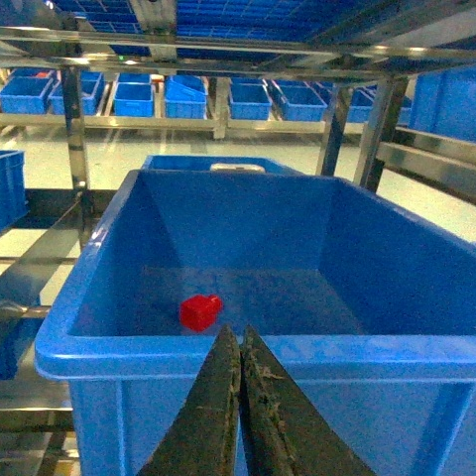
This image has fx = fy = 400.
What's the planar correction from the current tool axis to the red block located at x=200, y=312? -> Left: 13 mm and down: 259 mm.
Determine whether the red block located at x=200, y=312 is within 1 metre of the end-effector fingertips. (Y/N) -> Y.
